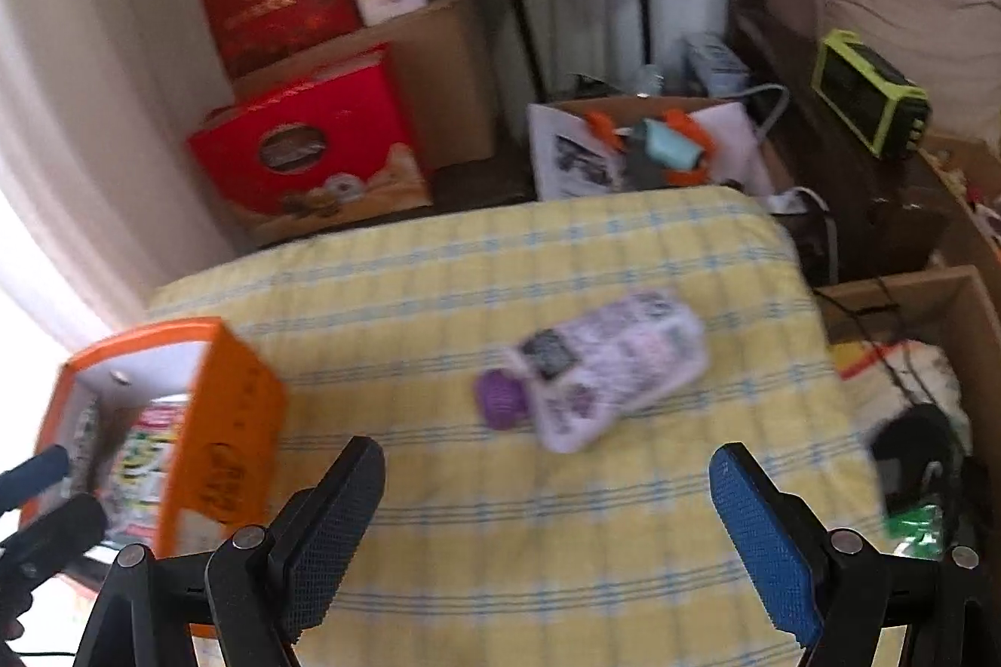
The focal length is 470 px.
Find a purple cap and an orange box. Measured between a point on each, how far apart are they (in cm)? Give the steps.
Purple cap: at (502, 400), depth ≈ 22.0 cm
Orange box: at (235, 419), depth ≈ 21.3 cm
Difference in the image plane ≈ 15.4 cm
Depth difference = 22.0 − 21.3 = 0.7 cm
Distance = √(difference in the image plane² + depth difference²) = √(15.4² + 0.7²) = 15.4 cm
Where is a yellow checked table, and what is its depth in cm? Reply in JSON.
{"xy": [484, 570], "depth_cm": 19.4}
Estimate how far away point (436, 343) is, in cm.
28.1
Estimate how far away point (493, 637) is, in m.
0.173
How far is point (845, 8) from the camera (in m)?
0.508
